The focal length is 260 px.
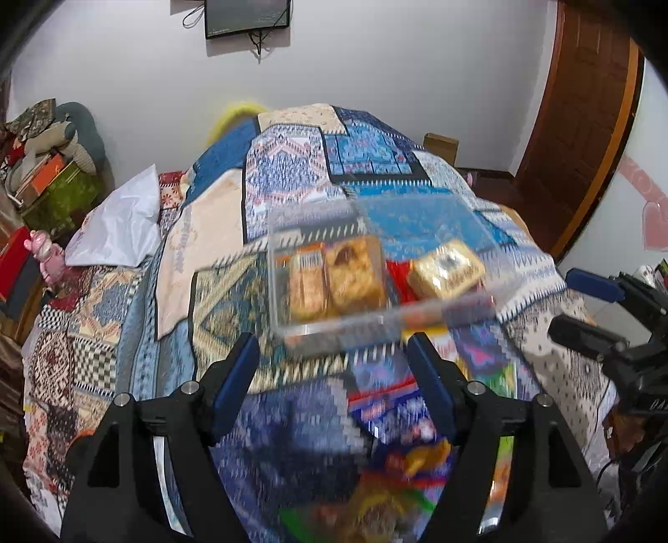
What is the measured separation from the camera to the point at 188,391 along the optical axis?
67 millimetres

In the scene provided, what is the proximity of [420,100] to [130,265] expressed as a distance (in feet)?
5.373

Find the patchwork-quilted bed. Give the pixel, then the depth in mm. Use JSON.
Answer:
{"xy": [292, 176], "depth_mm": 475}

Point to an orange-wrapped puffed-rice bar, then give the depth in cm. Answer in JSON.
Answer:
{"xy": [355, 276], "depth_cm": 23.4}

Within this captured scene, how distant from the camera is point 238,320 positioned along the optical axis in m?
0.273

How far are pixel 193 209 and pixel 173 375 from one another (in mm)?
279

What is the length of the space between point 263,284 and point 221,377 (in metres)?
0.229

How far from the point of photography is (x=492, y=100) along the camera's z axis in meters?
1.253

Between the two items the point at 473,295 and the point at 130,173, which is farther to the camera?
the point at 130,173

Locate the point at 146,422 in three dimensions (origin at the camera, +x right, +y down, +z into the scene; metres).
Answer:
(-0.058, 0.047, 0.053)

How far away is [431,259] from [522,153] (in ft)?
7.286

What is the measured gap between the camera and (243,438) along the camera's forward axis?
0.611 feet

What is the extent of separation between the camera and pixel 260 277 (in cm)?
30.6

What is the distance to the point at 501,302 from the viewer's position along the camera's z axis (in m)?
0.250

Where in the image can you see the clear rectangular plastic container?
(375, 276)

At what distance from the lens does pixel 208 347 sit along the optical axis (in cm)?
24.3

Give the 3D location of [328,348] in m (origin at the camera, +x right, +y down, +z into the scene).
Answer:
(-0.006, 0.076, 0.240)

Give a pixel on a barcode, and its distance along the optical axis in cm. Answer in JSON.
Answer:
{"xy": [310, 260], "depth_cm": 26.3}

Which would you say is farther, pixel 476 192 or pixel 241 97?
pixel 476 192

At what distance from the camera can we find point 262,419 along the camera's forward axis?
20.0cm

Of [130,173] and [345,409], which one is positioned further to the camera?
[130,173]
